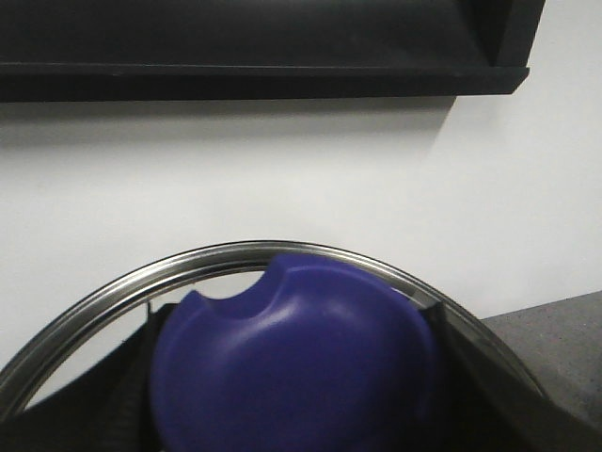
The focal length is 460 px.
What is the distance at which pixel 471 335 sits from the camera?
0.654 ft

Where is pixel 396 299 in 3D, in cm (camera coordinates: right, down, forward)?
(2.1, 2.1, 10.3)

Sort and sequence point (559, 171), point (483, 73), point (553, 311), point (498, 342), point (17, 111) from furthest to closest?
point (553, 311), point (559, 171), point (483, 73), point (17, 111), point (498, 342)

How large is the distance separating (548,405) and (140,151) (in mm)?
342

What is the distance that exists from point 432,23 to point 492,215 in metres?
0.27

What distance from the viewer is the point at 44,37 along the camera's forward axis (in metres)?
0.26

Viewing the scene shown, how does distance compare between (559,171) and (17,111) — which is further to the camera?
(559,171)

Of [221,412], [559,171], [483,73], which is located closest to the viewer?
[221,412]

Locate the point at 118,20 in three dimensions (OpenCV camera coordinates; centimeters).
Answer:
(-11.0, -11.2, 28.0)

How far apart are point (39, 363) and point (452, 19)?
1.189ft

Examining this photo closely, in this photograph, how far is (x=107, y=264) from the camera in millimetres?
387

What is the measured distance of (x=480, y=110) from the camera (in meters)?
0.48

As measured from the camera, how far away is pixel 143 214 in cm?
38.3

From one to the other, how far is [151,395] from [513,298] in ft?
2.07

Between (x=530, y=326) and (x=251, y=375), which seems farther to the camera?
(x=530, y=326)

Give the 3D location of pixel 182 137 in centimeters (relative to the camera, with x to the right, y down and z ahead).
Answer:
(-9.5, -5.6, 37.1)

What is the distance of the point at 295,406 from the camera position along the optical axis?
0.09 meters

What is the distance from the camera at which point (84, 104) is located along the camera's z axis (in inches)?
13.18

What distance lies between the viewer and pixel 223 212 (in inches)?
16.17

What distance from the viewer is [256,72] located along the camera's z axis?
30.2cm

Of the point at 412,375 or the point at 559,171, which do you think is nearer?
the point at 412,375

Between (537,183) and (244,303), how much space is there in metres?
0.54
